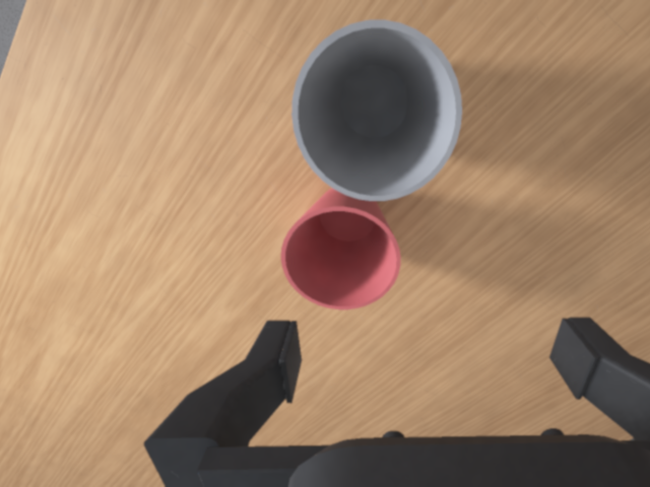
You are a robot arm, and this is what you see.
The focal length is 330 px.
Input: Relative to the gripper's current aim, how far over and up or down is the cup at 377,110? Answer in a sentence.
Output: Move 0.015 m left and 0.064 m up.
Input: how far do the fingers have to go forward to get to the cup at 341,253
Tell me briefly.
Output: Estimated 0.167 m.
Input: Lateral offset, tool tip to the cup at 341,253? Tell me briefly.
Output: Probably 0.047 m left.
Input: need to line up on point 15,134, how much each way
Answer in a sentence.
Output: The move is 0.309 m left and 0.045 m up.
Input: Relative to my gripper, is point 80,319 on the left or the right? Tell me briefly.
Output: Left, judging by the image.
